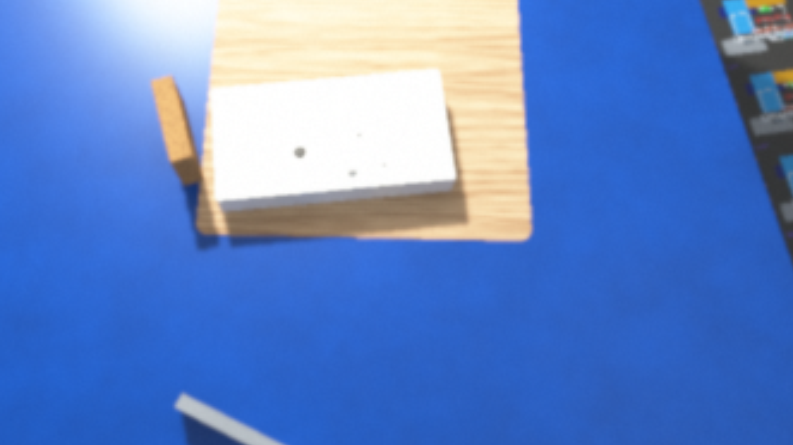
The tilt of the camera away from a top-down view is 18°.
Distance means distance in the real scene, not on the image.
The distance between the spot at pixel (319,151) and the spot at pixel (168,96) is 0.145 m.
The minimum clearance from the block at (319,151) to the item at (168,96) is 0.015 m.
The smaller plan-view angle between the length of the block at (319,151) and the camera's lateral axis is 7°.
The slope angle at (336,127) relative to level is 0°.
